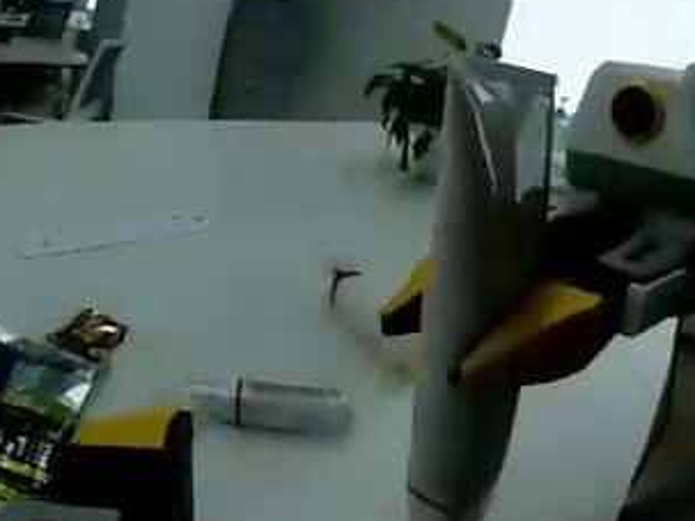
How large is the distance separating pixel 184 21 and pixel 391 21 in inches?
53.53

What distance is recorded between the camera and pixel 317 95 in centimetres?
337.5

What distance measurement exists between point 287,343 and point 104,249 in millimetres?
264

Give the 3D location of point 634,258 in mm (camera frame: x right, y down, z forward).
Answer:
(106, 2, 160)

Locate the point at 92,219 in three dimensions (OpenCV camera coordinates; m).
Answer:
(-0.348, -0.041, 0.593)

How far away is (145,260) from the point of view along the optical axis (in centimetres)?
53.6

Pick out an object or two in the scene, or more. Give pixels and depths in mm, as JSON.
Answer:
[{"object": "white tube", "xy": [469, 304], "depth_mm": 130}]

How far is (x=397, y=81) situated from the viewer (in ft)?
3.468

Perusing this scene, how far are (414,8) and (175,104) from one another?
1674 mm

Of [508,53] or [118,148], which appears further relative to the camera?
[508,53]

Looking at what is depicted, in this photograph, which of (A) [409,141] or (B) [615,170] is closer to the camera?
(B) [615,170]

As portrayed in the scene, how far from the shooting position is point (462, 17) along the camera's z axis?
2543 mm

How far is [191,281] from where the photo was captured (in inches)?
20.45

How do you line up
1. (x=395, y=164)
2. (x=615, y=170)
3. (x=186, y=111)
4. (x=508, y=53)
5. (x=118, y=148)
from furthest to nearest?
(x=186, y=111) → (x=508, y=53) → (x=395, y=164) → (x=118, y=148) → (x=615, y=170)

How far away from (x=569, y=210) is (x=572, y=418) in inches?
11.14

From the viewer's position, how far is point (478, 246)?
124 mm

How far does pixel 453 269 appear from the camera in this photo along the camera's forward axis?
0.128 m

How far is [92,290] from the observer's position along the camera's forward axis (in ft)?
1.500
